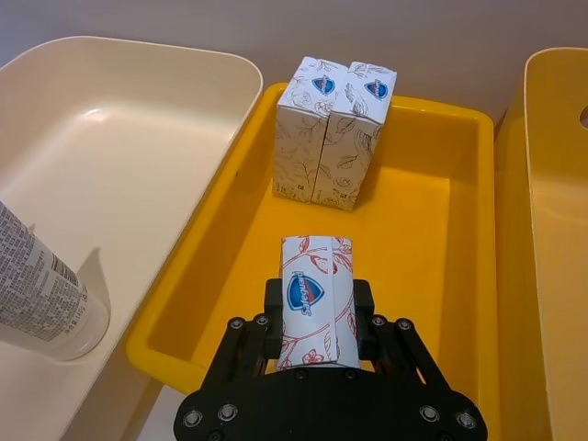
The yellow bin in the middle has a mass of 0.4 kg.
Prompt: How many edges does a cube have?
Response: A cube has 12 edges.

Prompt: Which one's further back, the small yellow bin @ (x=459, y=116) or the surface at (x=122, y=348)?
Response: The small yellow bin @ (x=459, y=116)

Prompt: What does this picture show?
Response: A black gripper holds a white box with a reddish floral print over a yellow bin that has two similar patterned boxes standing in it, with a cream bin on the left and another yellow bin on the right.

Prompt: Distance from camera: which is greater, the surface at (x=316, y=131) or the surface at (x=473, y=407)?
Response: The surface at (x=316, y=131)

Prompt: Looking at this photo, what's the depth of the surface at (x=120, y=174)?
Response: ~34.8 centimeters

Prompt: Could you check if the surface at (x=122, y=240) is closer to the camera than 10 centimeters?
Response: No

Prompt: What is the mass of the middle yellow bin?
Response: 0.4 kg

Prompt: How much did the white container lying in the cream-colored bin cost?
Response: The photo doesn't show what it cost, so I can't tell.

